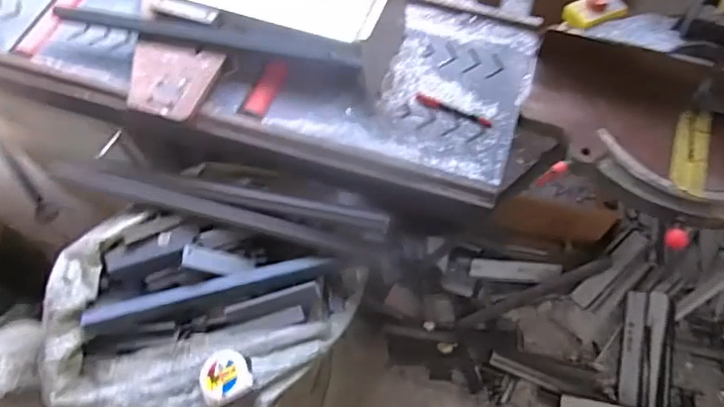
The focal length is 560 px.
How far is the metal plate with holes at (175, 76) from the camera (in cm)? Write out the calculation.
Opposite edges: (131, 65), (218, 79)
Physical span parallel to the image plane ≈ 14.4 cm
Span in the image = √((218 - 131)² + (79 - 65)²) = 88 px
Depth = focal length × physical span / span in the image = 560 × 14.4 / 88 = 91.6 cm
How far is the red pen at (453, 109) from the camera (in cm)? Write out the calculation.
Opposite edges: (415, 97), (492, 124)
Physical span parallel to the image plane ≈ 13.9 cm
Span in the image = √((492 - 415)² + (124 - 97)²) = 82 px
Depth = focal length × physical span / span in the image = 560 × 13.9 / 82 = 94.9 cm
